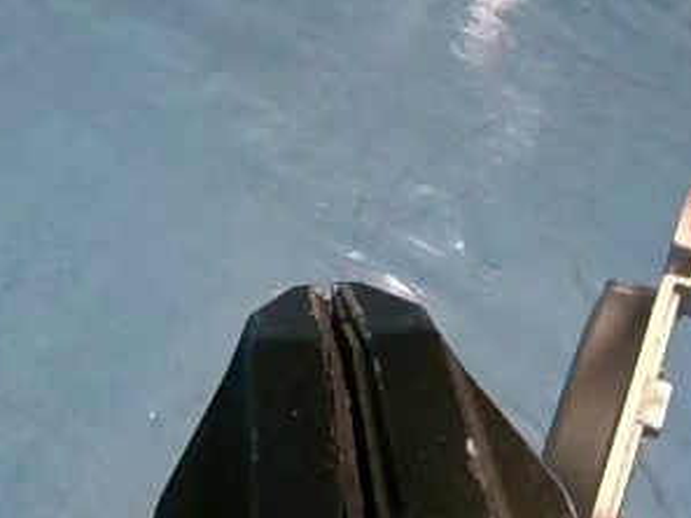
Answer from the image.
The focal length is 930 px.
Prompt: the depth at pixel 337,152, in centimeters? Roughly is fine. Tell me briefly.
Response: Depth: 34 cm.

Prompt: the depth at pixel 533,3, in centimeters? Roughly is fine. Tell me briefly.
Response: Depth: 52 cm.

Prompt: the depth at pixel 201,103, in centimeters? Roughly is fine. Tell me briefly.
Response: Depth: 33 cm.

